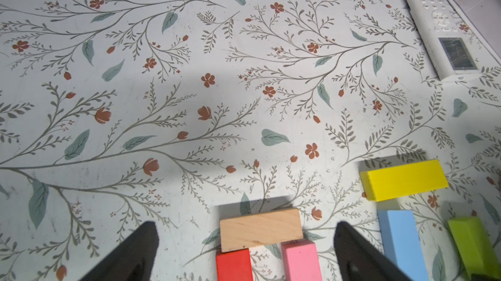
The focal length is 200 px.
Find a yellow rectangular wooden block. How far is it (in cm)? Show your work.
Pixel: (392, 182)
Opposite edges: (363, 187), (444, 174)
Apparent size = sqrt((444 - 363)^2 + (187 - 174)^2) = 82 px
Physical size: about 9.3 cm
Depth = focal length * physical size / apparent size = 200 * 9.3 / 82 = 22.7 cm
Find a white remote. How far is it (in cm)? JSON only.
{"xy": [450, 50], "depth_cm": 27.7}
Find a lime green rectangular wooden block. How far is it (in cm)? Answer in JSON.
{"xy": [466, 227], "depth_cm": 19.8}
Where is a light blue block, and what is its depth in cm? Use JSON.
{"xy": [400, 236], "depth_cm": 19.5}
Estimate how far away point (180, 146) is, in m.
0.214
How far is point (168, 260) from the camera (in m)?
0.181
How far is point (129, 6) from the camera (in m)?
0.263
